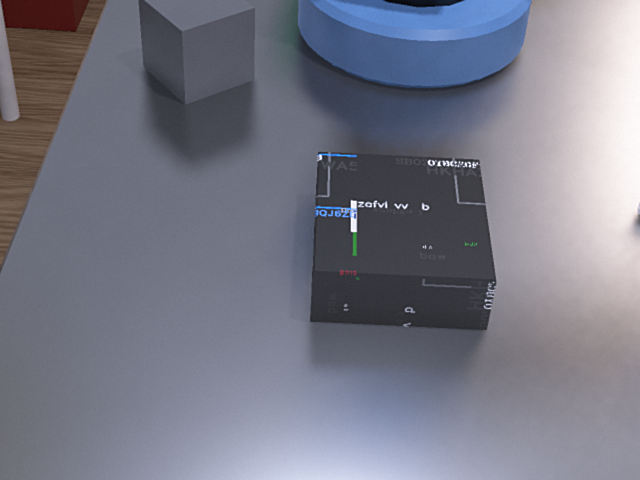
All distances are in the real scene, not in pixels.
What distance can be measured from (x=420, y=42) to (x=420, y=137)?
5.1 centimetres

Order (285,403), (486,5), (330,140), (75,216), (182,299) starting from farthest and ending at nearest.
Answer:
(486,5) → (330,140) → (75,216) → (182,299) → (285,403)

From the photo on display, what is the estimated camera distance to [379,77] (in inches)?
22.56

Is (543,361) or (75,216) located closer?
(543,361)

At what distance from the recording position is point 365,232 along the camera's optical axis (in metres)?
0.444

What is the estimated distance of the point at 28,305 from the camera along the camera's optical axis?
0.444 metres

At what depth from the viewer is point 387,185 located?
46.8 cm

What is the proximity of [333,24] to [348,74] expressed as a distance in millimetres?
29

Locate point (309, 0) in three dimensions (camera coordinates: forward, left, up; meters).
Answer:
(0.581, 0.006, 0.127)

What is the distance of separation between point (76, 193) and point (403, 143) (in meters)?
0.160

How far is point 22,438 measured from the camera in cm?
39.4

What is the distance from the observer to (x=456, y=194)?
46.5cm

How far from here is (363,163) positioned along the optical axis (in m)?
0.479

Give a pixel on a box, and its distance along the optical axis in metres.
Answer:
(401, 242), 0.440 metres

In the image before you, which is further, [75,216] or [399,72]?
[399,72]

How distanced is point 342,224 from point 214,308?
6.3 centimetres

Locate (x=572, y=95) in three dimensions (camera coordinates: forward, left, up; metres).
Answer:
(0.579, -0.134, 0.076)

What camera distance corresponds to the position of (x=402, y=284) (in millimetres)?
428
